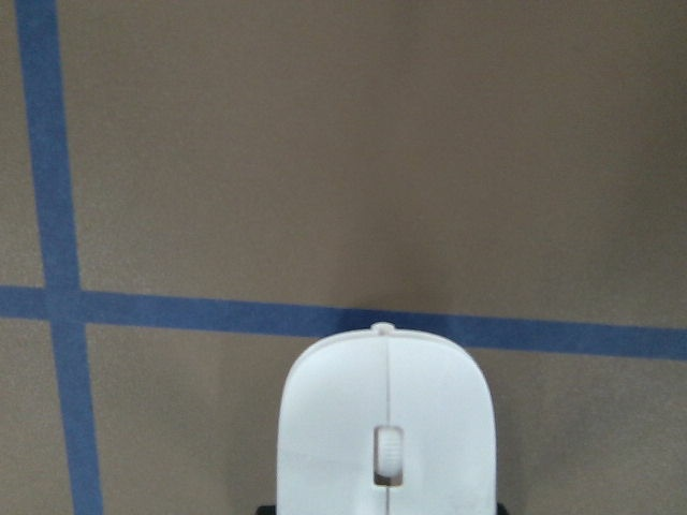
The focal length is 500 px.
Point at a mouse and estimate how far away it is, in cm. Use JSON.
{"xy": [388, 431], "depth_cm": 11.9}
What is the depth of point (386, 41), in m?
0.123
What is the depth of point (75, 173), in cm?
13.3
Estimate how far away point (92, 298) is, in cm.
14.3
